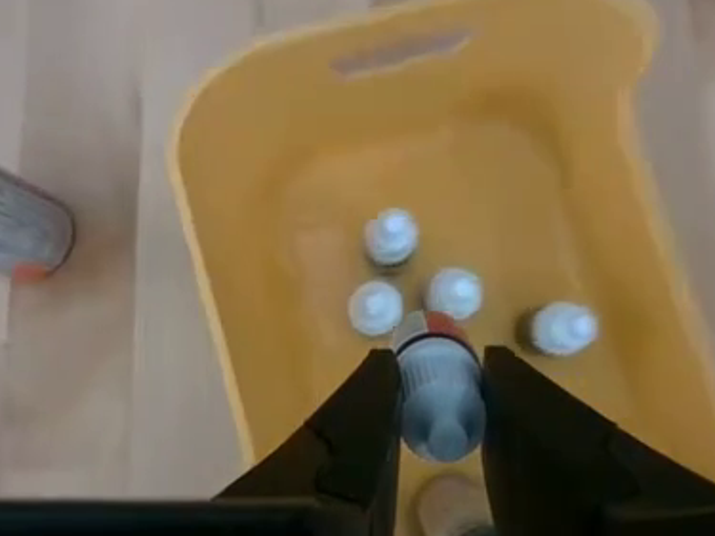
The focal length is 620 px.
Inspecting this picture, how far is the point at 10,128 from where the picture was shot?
251mm

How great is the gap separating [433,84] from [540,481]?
0.570 feet

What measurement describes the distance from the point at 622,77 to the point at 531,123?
0.167ft

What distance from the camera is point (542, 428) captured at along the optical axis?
0.072m

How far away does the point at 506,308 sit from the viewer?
0.785ft

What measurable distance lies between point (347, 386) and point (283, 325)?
14.8cm

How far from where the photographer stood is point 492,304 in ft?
0.785

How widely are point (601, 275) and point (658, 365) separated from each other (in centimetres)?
3.9

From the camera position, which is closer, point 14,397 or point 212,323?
point 212,323

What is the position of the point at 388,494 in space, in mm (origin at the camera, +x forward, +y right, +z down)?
(66, 3, 24)

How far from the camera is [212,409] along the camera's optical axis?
0.775 feet

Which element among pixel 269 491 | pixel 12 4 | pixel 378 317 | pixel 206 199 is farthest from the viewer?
pixel 12 4

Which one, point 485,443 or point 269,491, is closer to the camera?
point 269,491

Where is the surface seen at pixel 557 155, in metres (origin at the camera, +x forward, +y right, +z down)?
(0.238, 0.079, -0.044)

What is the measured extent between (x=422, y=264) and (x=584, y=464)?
0.178 meters

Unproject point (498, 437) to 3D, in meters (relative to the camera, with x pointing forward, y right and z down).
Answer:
(0.084, 0.020, 0.023)

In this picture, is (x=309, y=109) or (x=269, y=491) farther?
(x=309, y=109)

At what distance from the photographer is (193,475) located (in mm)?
233

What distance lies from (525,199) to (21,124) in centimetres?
20.4

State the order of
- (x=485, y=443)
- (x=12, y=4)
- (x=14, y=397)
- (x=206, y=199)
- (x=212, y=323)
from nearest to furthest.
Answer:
(x=485, y=443) < (x=212, y=323) < (x=206, y=199) < (x=14, y=397) < (x=12, y=4)

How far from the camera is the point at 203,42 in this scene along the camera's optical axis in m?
0.258

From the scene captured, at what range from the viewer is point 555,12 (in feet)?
0.614

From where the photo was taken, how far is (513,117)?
242mm
